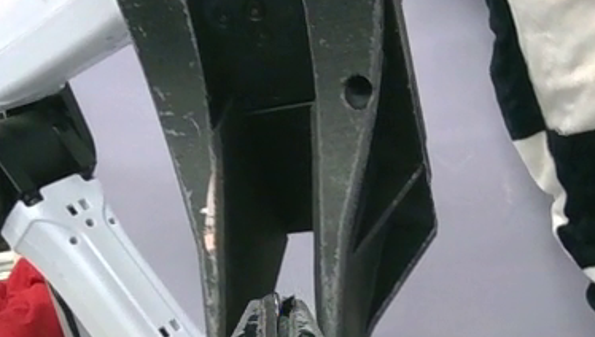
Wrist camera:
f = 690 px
Prompt: Is distance camera to the spot at (559, 27) smaller than 700 millimetres? Format: JSON
Response: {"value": true}

Prompt: If you stretched a string from the spot at (594, 10) straight to the spot at (533, 288), how long would it be? Give it in mm. Format: JSON
Response: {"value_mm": 343}

Prompt: Is the spot at (594, 10) more in the foreground than the spot at (454, 250)? Format: JSON
Response: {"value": true}

